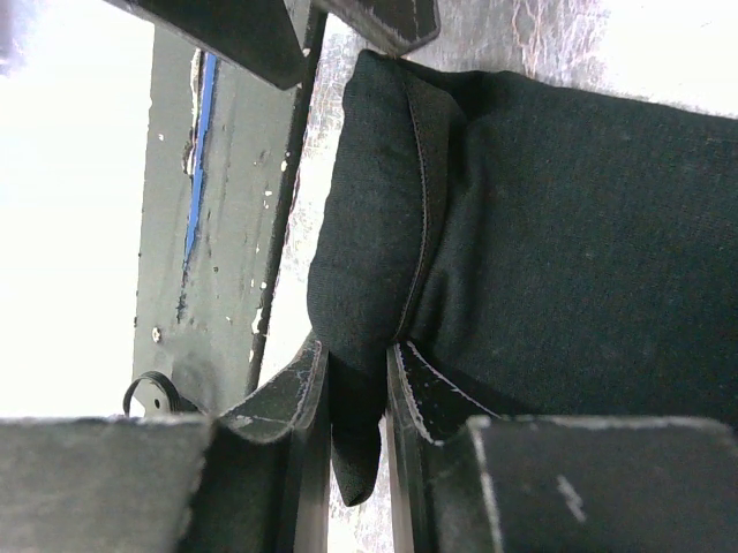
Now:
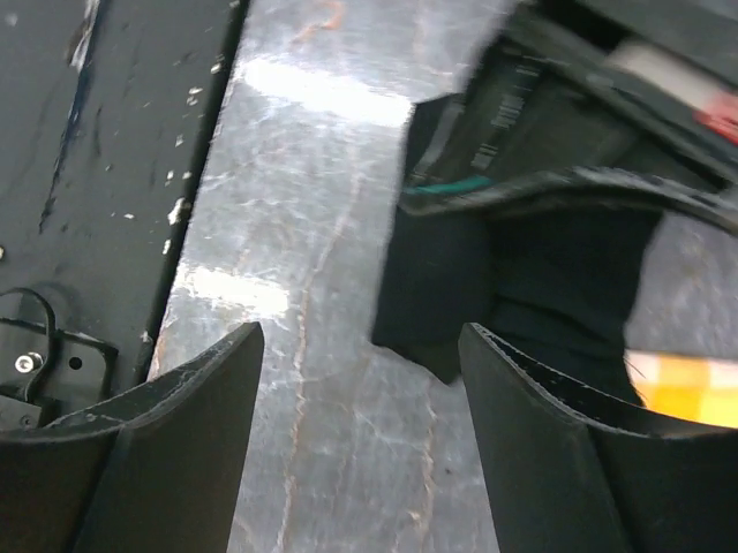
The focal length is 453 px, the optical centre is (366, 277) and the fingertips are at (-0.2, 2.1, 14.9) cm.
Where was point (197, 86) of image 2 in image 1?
[270, 188]
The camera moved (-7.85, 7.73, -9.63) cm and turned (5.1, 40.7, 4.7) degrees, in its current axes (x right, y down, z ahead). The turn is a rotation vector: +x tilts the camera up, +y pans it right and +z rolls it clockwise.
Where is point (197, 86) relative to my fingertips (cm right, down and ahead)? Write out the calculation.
Same point in image 1: (270, 188)
Lens distortion: small
With the camera's turn undone = (270, 188) rotated by (-5.1, -40.7, -4.7) degrees = (-232, 222)
Parallax in x = -232 - 197 = -429 px
Pixels from centre = -232 - 366 = -598 px
Depth = (focal length * move right - pixels from centre * move ahead) / parallax = (453 * (-7.85) - (-598) * (-9.63)) / (-429) = (-3556.05 - 5758.74) / (-429) = -9314.79 / (-429) = 21.7 cm
Right of the camera = (x - centre x) * depth / focal length = (197 - 366) * 21.7 / 453 = -8.1 cm
Down from the camera = (y - centre y) * depth / focal length = (86 - 277) * 21.7 / 453 = -9.1 cm
Offset = (right, down, depth) - fingertips = (-8.1, -9.1, 21.7) - (-0.2, 2.1, 14.9) = (-7.9, -11.2, 6.8) cm
Would the fingertips close on that exact spot? no
